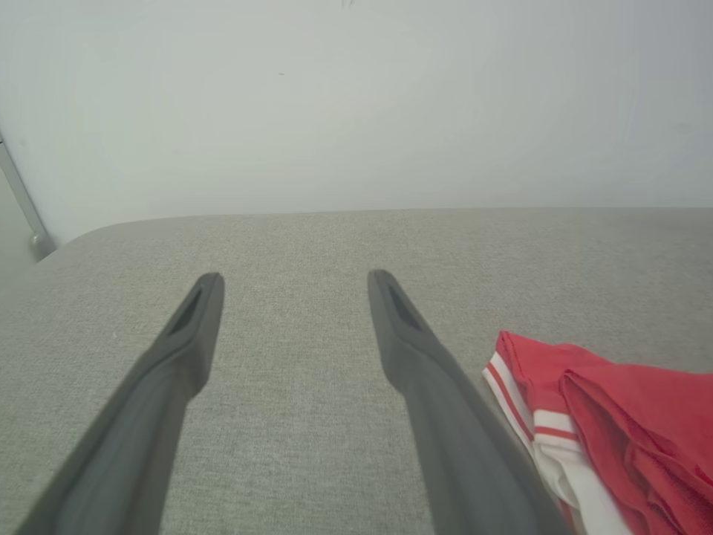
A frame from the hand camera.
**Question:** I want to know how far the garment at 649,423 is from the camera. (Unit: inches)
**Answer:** approx. 6.8 inches

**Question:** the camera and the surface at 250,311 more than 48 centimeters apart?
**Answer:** no

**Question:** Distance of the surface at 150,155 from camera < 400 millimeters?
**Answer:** no

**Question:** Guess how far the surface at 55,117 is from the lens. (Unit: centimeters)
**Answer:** approx. 59.3 centimeters

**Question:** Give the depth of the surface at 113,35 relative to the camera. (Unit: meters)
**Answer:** approx. 0.526 meters

